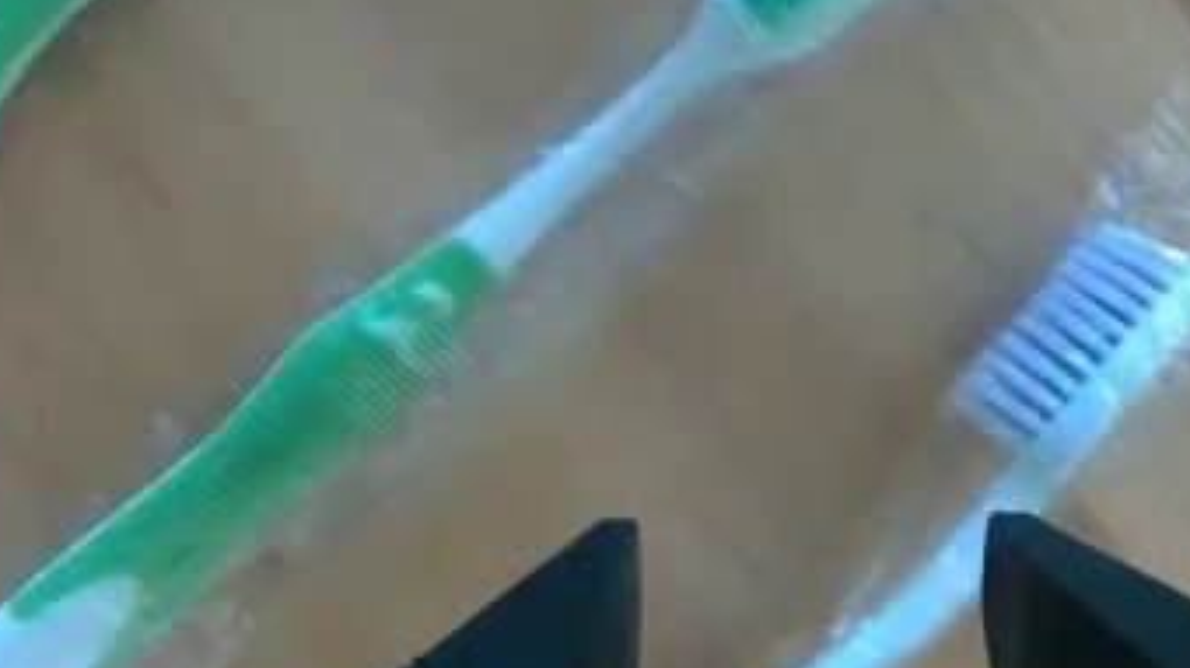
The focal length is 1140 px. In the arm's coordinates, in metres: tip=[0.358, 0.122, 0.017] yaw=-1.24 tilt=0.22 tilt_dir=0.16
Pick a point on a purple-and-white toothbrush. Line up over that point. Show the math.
Purple-and-white toothbrush: pixel (1016, 445)
Spot straight below the gripper: (805, 505)
Gap right in the image ≈ 0.025 m
Gap up in the image ≈ 0.007 m
Image right, in the arm's axes = (cos(yaw), sin(yaw)) = (cos(-1.24), sin(-1.24)) = (0.325, -0.946)
Image up, in the arm's axes = (-sin(yaw), cos(yaw)) = (0.946, 0.325)
Move = gap right × image right + gap up × image up = 0.025 × (0.325, -0.946) + 0.007 × (0.946, 0.325) = (0.015, -0.021) m
Goal = tip + move = (0.358, 0.122) + (0.015, -0.021) = (0.373, 0.101) m
Length of the move = √(0.015² + (-0.021)²) = 0.026 m
Lined up before moving (within 0.02 m)? 0.026 ≥ 0.02, so no
